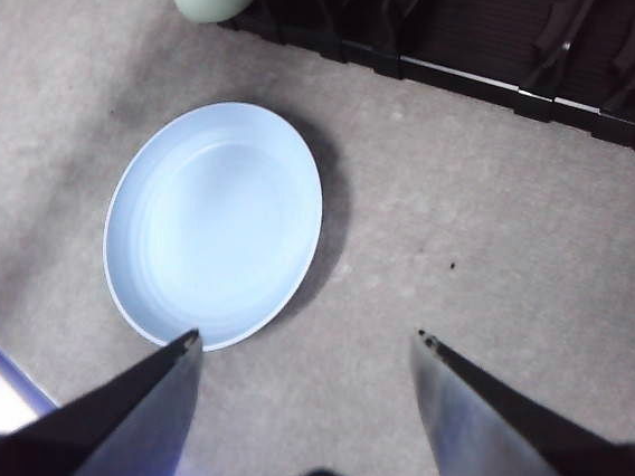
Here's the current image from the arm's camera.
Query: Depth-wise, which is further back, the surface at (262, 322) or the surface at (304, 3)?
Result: The surface at (304, 3).
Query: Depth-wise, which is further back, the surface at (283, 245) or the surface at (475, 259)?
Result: The surface at (283, 245).
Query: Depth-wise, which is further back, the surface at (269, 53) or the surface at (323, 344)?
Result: The surface at (269, 53).
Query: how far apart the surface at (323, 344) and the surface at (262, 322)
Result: 4.7 cm.
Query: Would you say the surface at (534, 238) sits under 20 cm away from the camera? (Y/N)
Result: N.
